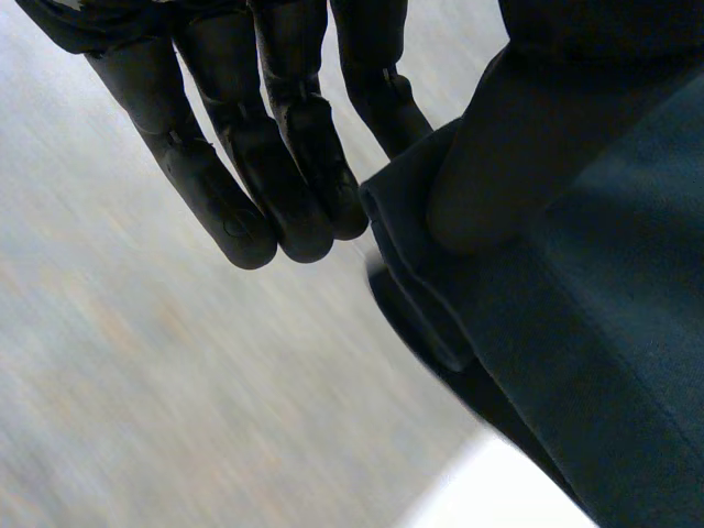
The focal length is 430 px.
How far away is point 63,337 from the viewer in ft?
1.421

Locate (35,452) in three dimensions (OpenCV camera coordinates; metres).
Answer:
(-0.312, 0.182, 0.420)

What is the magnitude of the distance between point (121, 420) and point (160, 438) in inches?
1.70

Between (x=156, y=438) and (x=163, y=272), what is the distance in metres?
0.177

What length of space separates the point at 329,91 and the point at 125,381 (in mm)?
451

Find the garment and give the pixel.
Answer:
(594, 364)

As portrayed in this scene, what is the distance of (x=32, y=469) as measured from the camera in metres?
0.419

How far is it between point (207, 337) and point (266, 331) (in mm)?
65

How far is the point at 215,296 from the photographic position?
1.589ft

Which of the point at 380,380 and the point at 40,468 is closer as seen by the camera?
the point at 40,468

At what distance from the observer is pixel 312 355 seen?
51.3 cm

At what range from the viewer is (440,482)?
1.814 feet

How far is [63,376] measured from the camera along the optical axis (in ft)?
1.414

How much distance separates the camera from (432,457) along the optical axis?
56.2 centimetres

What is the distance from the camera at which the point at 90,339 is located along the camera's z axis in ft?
1.447

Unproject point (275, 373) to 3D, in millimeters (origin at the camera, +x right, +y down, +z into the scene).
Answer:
(-89, 122, 497)
